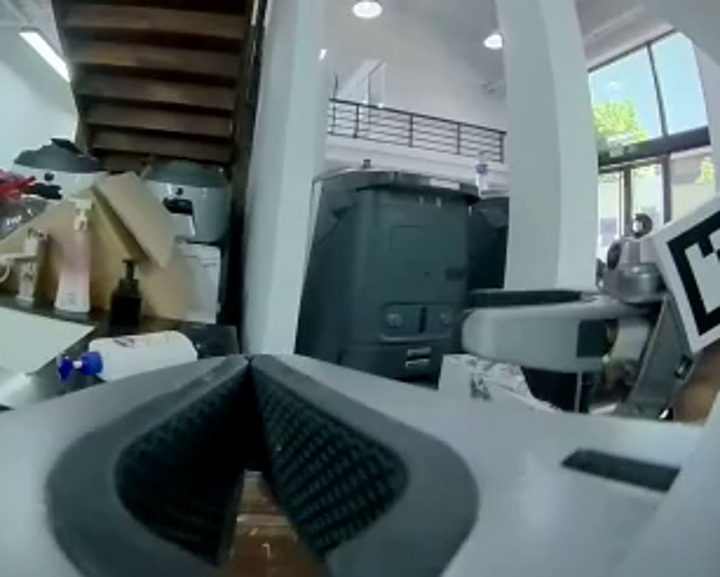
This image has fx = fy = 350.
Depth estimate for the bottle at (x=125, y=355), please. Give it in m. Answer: Roughly 0.41 meters from the viewpoint.
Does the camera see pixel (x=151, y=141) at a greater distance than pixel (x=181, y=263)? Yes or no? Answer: yes
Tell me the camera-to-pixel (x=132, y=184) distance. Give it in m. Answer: It's about 0.89 meters away.
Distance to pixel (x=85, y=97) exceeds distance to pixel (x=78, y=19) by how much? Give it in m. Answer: About 0.50 meters further away.
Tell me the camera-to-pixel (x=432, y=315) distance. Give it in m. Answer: Estimated at 1.33 meters.
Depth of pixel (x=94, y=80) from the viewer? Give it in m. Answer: Pixel (x=94, y=80) sits about 1.66 meters away.
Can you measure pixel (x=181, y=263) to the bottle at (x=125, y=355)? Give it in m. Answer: It comes to 0.81 meters.
